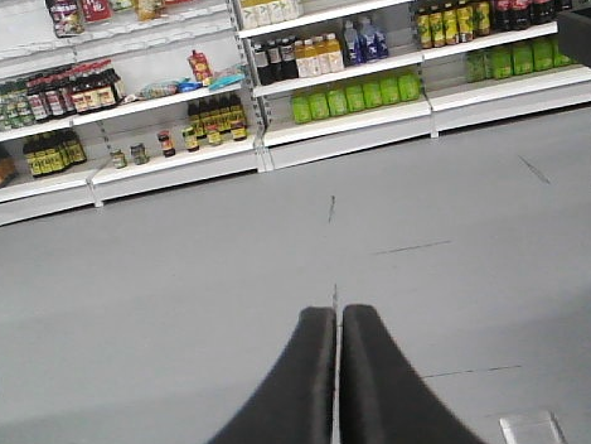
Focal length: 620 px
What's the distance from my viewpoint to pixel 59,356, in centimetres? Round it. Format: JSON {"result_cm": 207}
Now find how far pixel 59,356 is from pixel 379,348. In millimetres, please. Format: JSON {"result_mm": 2153}
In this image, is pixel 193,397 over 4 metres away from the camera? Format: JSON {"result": false}
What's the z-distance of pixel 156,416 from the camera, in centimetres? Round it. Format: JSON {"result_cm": 167}
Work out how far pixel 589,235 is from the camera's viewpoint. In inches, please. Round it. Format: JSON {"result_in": 77}
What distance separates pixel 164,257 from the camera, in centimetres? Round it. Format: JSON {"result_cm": 260}
